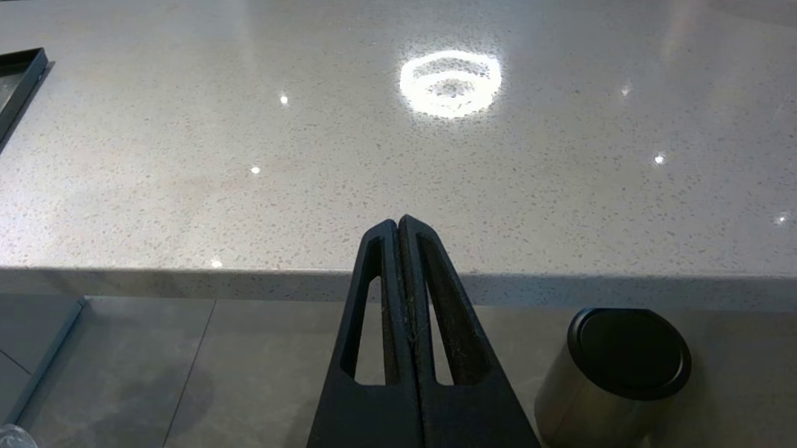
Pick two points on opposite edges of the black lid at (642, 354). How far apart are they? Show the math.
Physical size ≈ 19.9 cm
Edge pixels: (571, 354), (689, 354)
Size in pixels = 689 − 571 = 118 px
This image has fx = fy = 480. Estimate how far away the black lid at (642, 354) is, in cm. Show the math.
Distance = focal length × physical size / size in pixels = 480 × 19.9 / 118 = 80.9 cm
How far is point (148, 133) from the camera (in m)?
0.483
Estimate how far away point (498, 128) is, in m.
0.428
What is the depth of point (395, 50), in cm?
54.8
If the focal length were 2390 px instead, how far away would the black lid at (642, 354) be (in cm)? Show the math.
Distance = focal length × physical size / size in pixels = 2390 × 19.9 / 118 = 403.1 cm
